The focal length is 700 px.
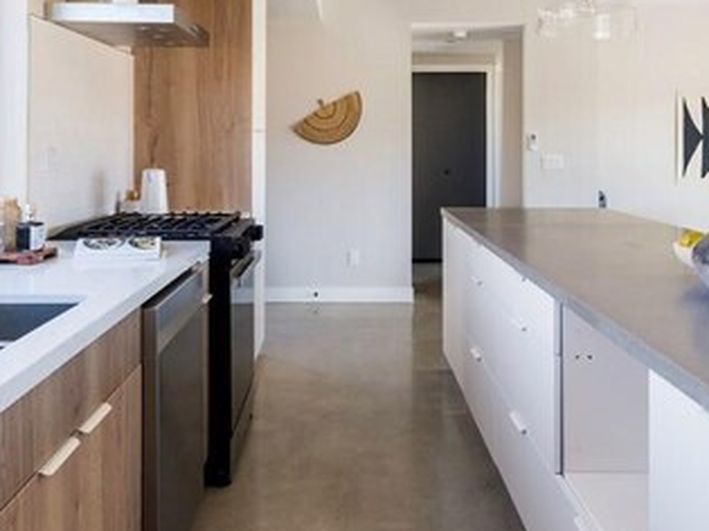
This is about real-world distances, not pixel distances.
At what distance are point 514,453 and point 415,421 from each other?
40.9 inches

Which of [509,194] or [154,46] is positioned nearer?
[154,46]

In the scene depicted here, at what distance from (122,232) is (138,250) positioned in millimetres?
623

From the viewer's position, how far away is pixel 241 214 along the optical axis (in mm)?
3452

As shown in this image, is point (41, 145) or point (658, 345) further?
point (41, 145)

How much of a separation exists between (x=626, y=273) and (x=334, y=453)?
4.87 feet

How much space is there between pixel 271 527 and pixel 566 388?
1126 mm

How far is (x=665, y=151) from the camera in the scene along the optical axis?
6.43 m

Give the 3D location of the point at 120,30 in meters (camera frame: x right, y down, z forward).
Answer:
(-0.98, -0.98, 2.82)

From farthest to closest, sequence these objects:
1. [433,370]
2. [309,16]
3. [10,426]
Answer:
1. [309,16]
2. [433,370]
3. [10,426]

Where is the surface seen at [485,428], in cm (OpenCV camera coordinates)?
(50, 61, 276)

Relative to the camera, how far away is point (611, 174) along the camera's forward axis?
6.41 metres

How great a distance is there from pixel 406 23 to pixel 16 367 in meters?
5.26

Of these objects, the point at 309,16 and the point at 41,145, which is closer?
the point at 41,145

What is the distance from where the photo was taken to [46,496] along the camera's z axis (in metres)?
1.19

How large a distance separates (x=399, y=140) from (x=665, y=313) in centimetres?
454

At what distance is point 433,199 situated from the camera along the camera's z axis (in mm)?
8444

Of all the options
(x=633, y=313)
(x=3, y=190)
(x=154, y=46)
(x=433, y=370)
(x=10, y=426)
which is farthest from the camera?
(x=433, y=370)

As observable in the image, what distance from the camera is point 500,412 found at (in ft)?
7.98

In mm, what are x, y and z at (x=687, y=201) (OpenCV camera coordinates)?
(3076, -614, 6517)

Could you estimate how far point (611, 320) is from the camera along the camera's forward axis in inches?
54.6

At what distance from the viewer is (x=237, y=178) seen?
3789mm

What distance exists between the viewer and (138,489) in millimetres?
1711
